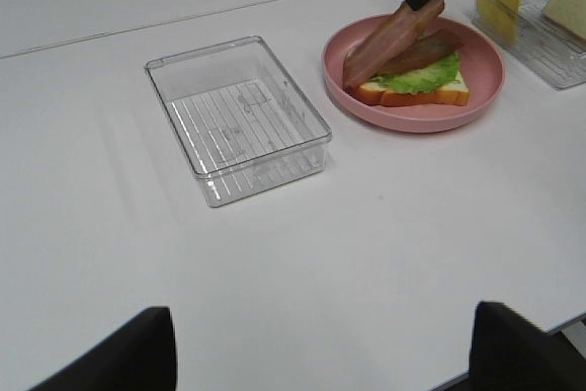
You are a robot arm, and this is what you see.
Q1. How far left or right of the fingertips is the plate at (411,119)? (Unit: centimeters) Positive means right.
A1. 9.9

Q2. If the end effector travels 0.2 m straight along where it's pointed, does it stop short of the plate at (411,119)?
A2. yes

